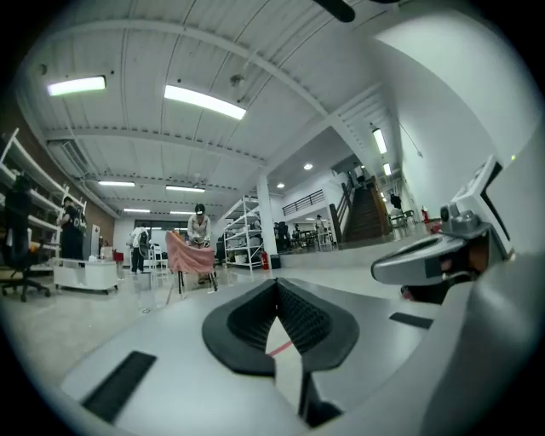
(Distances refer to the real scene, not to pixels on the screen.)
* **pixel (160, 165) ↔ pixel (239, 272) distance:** 12.0 feet
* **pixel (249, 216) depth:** 11.6 feet
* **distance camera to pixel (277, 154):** 10.5 feet
